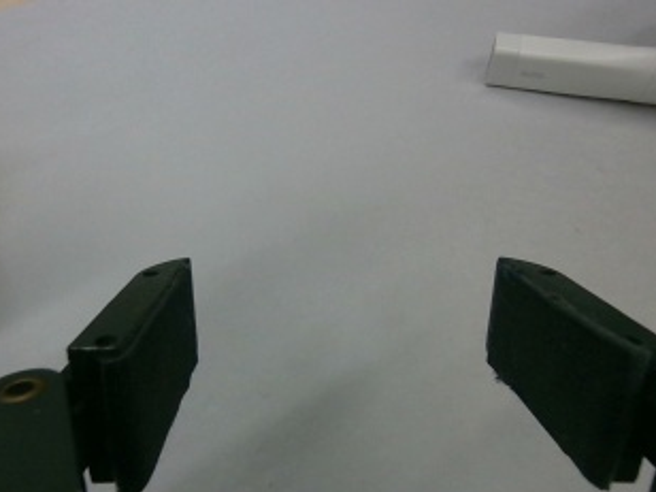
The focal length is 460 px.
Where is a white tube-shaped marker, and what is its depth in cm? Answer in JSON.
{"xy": [563, 67], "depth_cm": 22.3}
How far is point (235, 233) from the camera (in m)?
0.185
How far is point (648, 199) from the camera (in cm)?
19.3
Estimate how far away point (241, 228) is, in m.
0.186
